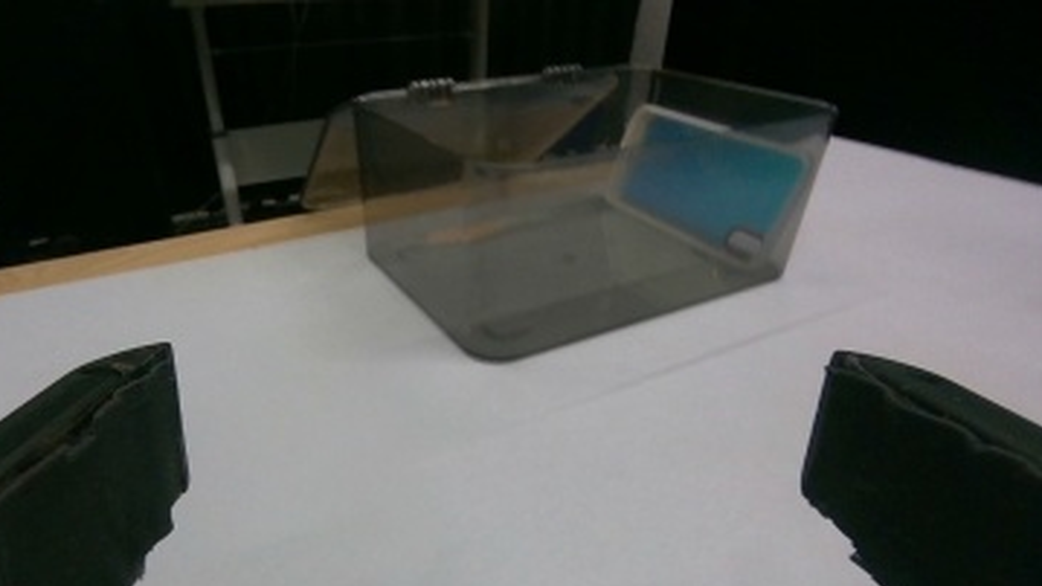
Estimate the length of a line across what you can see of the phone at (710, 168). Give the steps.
True size: about 5.7 cm
Edges: (684, 239), (727, 125)
Size in pixels = sqrt((727 - 684)^2 + (239 - 125)^2) = 122 px
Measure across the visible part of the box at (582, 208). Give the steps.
True size: about 25.3 cm
Edges: (367, 230), (811, 186)
Size in pixels = sqrt((811 - 367)^2 + (230 - 186)^2) = 446 px
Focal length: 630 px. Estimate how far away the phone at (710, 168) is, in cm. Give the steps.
Distance from the camera = focal length * true size / size in pixels = 630 * 5.7 / 122 = 29.4 cm
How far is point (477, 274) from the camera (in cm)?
28.3
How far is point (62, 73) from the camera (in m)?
1.420
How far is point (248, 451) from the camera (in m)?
0.256
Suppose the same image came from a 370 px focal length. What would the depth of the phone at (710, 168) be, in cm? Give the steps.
Distance from the camera = focal length * true size / size in pixels = 370 * 5.7 / 122 = 17.3 cm
